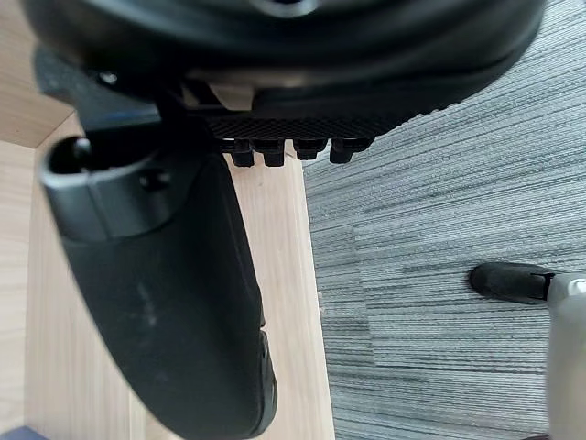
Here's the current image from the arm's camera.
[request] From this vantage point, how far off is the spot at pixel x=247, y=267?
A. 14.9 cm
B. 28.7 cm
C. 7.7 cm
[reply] C.
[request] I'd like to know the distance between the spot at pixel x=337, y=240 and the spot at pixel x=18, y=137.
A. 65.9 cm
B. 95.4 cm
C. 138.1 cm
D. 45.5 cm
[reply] A.
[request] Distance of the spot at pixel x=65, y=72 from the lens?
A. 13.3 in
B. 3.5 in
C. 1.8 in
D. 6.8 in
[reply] C.
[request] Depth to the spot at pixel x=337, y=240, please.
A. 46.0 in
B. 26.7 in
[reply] B.
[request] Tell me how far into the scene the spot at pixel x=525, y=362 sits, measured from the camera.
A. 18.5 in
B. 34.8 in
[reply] A.
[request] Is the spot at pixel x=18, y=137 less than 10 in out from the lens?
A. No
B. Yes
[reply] A.
